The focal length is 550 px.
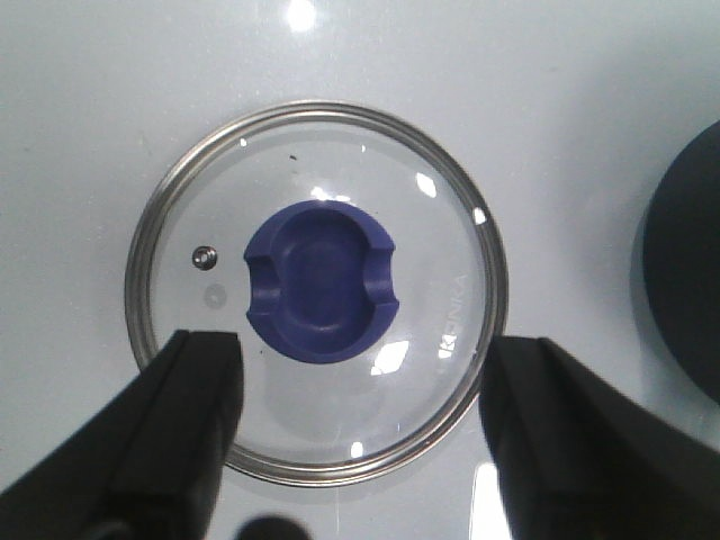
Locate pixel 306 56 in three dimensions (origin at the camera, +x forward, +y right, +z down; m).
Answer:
(0.276, -0.027, -0.094)

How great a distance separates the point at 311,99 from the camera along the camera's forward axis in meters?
0.272

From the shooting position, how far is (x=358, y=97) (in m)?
0.276

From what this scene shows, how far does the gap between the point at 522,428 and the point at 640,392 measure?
0.214m

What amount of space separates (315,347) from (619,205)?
0.175 m

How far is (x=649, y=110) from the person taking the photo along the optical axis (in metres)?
0.287

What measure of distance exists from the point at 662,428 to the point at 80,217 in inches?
9.90

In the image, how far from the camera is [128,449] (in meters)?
0.076

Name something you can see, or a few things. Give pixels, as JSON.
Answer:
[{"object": "glass lid", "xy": [317, 287]}]

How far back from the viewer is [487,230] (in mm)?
269

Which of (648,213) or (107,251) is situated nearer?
(107,251)

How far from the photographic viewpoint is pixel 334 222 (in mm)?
210

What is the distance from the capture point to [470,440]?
0.256m

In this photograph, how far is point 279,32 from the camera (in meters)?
0.276

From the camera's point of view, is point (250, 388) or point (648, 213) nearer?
point (250, 388)

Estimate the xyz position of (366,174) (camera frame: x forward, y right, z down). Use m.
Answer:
(0.271, 0.003, -0.034)

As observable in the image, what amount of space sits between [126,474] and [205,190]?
0.671 ft

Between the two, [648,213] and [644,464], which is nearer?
[644,464]
